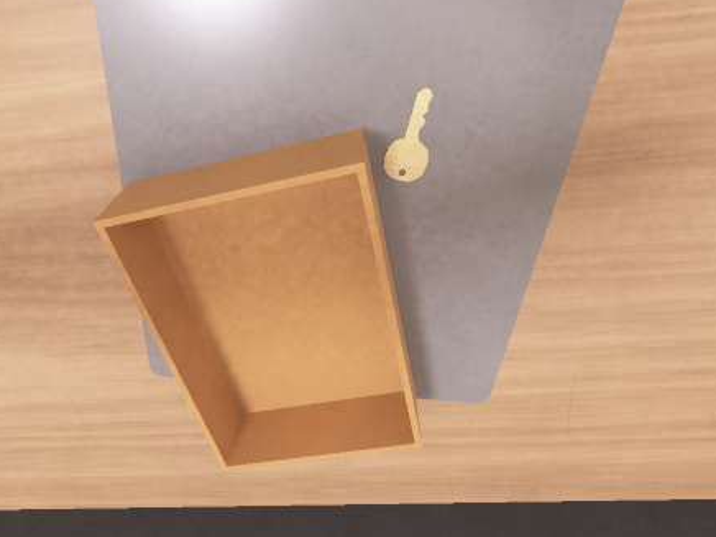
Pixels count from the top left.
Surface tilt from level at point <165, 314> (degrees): 90°
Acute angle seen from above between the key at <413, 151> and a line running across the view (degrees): 76°
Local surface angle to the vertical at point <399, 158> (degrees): 90°
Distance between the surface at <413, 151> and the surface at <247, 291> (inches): 5 inches
